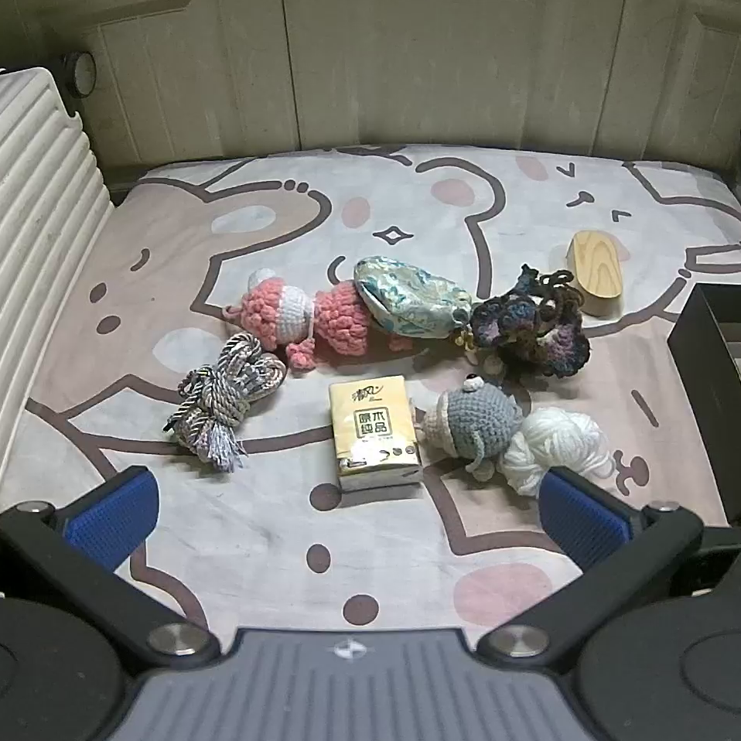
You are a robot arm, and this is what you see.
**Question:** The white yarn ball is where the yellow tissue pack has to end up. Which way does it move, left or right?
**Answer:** Right.

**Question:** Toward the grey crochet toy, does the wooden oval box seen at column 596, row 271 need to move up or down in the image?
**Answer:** Down.

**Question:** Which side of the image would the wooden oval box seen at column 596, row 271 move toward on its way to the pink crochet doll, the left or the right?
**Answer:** Left.

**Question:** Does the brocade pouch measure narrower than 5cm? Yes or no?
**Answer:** No.

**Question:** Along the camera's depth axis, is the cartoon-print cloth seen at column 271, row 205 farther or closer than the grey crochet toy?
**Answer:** Farther.

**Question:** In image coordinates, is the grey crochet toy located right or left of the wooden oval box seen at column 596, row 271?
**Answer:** Left.

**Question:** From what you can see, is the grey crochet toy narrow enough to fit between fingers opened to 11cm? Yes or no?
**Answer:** Yes.

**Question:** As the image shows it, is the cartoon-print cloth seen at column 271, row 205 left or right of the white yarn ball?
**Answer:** Left.

